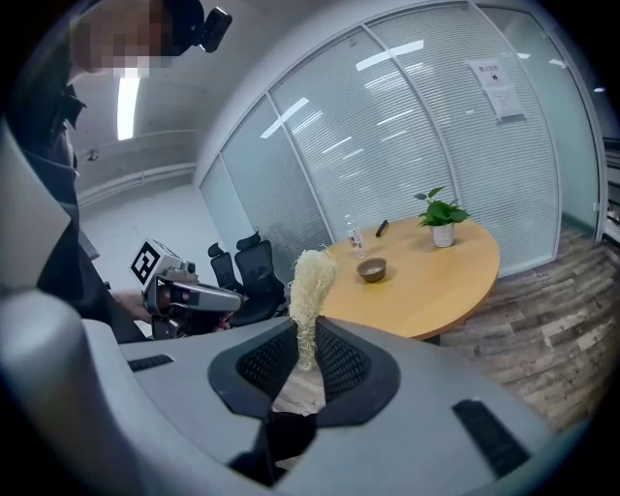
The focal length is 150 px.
The spot at <228, 305> — depth? Answer: 0.183 metres.
The spot at <362, 234> — depth? Answer: 1.068 metres.
The spot at <426, 178> — depth? Answer: 0.822 metres.
